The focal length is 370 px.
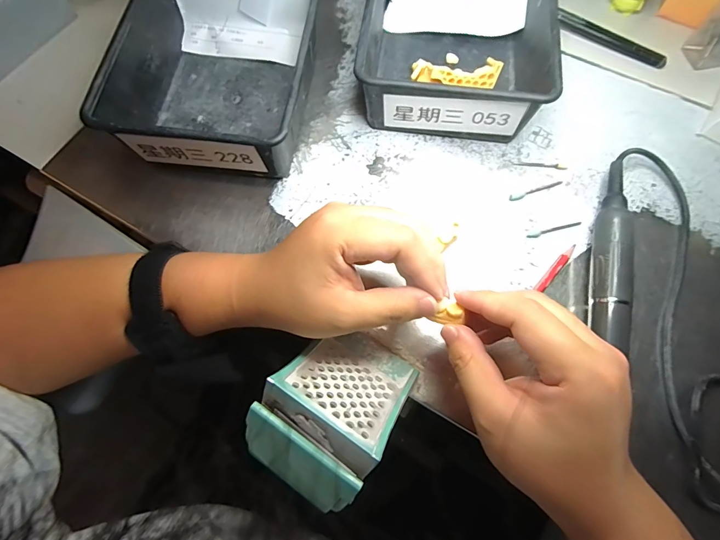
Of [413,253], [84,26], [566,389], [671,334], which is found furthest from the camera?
[84,26]

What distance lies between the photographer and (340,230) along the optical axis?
0.20 m

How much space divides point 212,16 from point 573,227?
394mm

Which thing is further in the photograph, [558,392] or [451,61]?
[451,61]

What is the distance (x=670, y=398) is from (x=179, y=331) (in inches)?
13.75

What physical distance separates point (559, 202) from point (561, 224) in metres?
0.02

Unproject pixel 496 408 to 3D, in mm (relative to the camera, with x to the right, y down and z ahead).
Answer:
(71, 72, 192)

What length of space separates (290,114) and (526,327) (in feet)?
0.71

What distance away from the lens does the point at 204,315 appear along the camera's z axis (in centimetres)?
23.6

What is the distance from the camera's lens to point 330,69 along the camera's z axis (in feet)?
1.22

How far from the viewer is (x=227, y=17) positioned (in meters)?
0.37

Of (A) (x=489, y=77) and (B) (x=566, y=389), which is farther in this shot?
(A) (x=489, y=77)

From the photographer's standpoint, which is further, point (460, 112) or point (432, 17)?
point (432, 17)

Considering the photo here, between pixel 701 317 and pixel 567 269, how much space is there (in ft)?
0.33

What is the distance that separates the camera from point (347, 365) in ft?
0.85

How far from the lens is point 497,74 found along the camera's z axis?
336mm

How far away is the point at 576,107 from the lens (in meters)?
0.35

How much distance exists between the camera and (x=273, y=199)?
325mm

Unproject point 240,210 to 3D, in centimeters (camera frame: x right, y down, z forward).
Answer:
(-10.4, -5.2, 32.4)

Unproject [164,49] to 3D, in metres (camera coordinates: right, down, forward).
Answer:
(-0.186, -0.210, 0.352)

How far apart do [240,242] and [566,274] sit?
0.27 meters

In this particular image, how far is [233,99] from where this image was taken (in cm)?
35.9

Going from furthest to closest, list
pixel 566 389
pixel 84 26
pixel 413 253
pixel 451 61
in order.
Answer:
1. pixel 84 26
2. pixel 451 61
3. pixel 413 253
4. pixel 566 389
